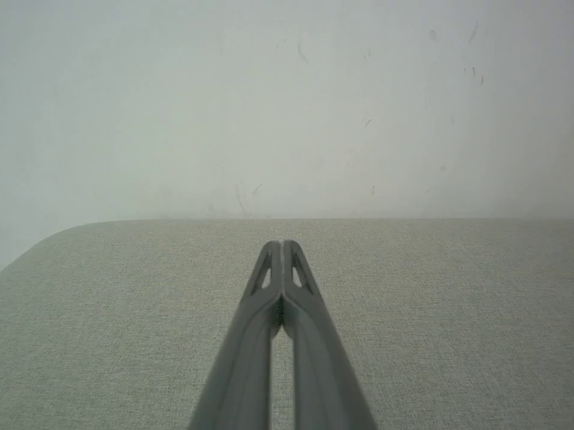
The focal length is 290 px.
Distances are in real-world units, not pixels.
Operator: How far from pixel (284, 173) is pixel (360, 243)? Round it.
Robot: Roughly 24 cm.
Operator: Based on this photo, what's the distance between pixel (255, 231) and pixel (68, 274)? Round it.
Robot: Roughly 23 cm.
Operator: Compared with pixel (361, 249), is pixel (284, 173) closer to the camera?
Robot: No.
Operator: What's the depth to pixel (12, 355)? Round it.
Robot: Roughly 24 cm.
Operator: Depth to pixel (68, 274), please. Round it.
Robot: Roughly 34 cm.
